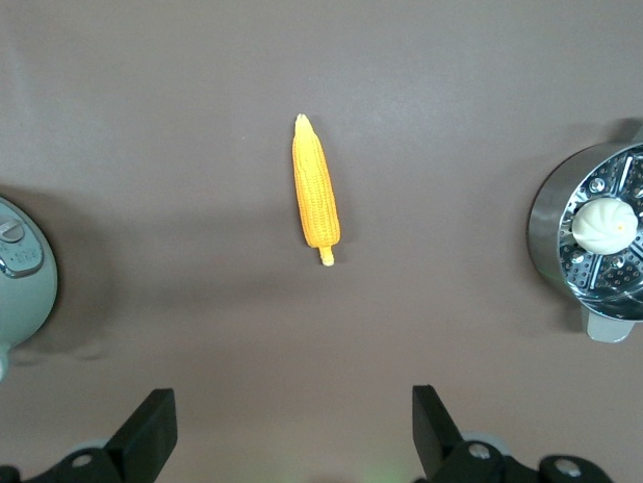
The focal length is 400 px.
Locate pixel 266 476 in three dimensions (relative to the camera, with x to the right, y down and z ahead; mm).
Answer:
(-92, 397, 673)

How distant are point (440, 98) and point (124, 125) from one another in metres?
0.437

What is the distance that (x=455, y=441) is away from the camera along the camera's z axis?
113 millimetres

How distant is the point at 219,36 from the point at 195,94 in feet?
0.266

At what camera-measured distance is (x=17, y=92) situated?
1.811ft

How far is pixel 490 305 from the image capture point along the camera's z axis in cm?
60.4

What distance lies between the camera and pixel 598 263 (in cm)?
57.5

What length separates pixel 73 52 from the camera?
1.772ft

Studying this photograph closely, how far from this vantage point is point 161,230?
58.9 centimetres

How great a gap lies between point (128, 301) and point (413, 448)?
51.4cm

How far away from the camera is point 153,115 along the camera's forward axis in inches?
21.87

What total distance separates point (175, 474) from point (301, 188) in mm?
533

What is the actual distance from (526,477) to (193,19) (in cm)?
59.8

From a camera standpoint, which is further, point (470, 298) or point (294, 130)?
point (470, 298)

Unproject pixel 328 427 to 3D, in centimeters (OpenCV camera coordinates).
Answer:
(1.1, 30.3, 65.2)

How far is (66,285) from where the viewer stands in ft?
1.993

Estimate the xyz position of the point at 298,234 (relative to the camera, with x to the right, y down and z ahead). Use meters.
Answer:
(-0.034, -0.010, 0.588)

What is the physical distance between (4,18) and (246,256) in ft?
1.464

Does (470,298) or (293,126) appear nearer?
(293,126)

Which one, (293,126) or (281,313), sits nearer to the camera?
(293,126)

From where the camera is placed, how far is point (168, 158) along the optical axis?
0.568m
